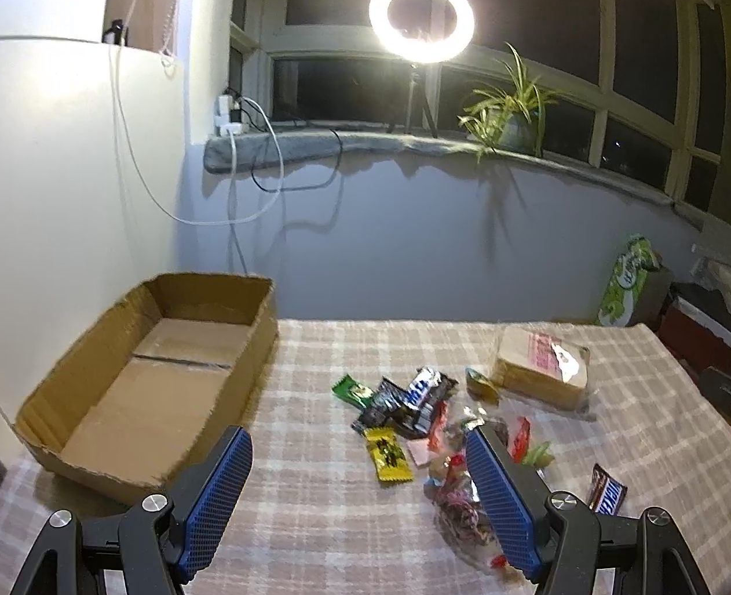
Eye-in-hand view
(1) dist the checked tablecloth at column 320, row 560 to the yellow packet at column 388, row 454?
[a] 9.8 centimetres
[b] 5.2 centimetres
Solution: [a] 9.8 centimetres
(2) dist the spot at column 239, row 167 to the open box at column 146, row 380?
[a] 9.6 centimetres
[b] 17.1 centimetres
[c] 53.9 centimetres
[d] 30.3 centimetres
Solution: [c] 53.9 centimetres
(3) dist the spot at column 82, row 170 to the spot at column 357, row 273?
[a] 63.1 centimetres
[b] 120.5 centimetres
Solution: [a] 63.1 centimetres
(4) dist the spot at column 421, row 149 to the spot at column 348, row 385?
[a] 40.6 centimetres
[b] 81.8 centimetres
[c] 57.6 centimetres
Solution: [c] 57.6 centimetres
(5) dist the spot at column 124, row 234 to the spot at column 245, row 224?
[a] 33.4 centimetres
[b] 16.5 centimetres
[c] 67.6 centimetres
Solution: [a] 33.4 centimetres
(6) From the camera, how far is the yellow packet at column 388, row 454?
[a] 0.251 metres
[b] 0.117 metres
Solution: [a] 0.251 metres
